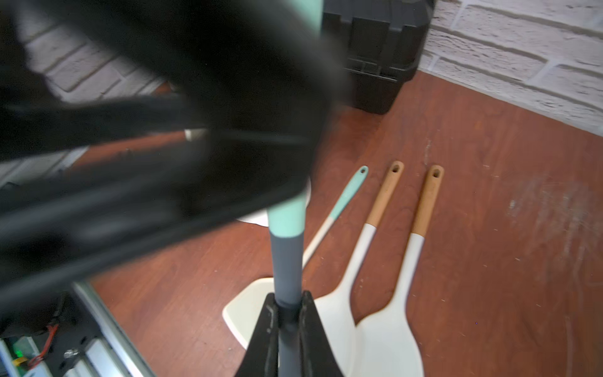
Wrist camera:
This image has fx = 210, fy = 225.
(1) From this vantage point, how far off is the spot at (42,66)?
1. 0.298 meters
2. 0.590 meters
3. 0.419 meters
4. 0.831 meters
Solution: 3. 0.419 meters
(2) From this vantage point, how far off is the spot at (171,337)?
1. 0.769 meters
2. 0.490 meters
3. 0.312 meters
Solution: 3. 0.312 meters
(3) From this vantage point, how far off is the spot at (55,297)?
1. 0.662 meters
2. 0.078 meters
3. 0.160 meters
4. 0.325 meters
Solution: 4. 0.325 meters
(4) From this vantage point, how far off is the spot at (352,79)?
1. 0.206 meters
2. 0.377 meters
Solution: 2. 0.377 meters
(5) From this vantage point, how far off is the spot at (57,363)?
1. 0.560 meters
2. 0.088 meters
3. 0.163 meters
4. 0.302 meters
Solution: 4. 0.302 meters
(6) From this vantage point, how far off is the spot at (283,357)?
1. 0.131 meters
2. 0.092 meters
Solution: 2. 0.092 meters
